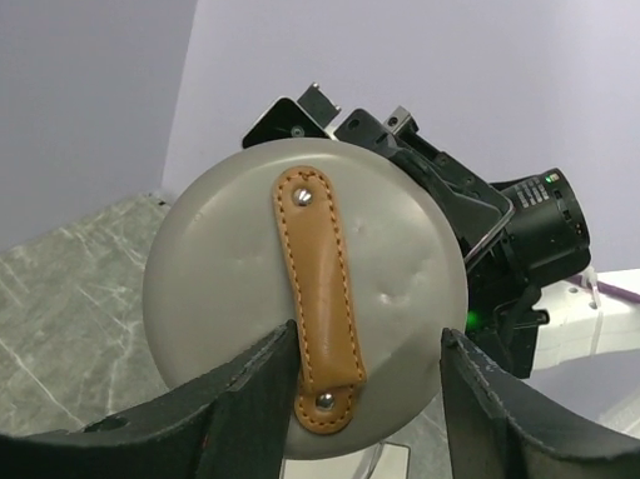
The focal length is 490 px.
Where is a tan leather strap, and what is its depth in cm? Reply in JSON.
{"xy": [317, 302], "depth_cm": 14.1}
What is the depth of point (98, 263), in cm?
68.7
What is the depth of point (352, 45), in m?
0.690
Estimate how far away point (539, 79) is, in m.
0.640
